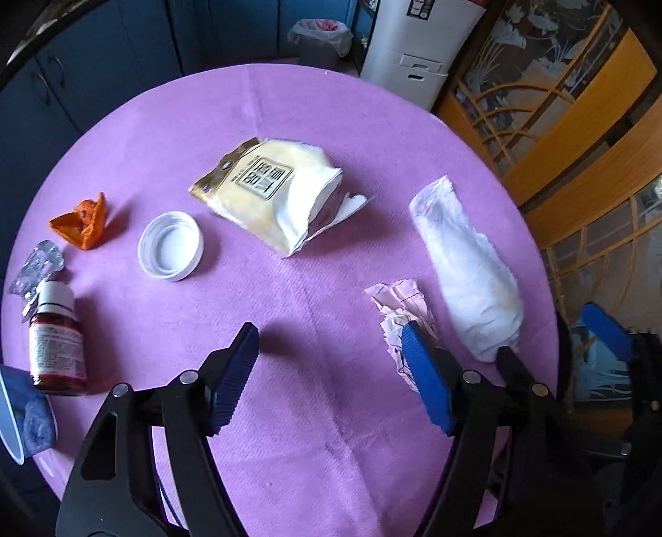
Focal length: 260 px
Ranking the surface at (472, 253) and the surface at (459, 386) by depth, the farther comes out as the surface at (472, 253).
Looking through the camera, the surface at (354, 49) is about 973 mm away.
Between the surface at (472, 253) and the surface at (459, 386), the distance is 81 mm.
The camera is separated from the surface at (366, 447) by 106 mm.
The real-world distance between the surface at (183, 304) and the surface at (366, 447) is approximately 123 mm.
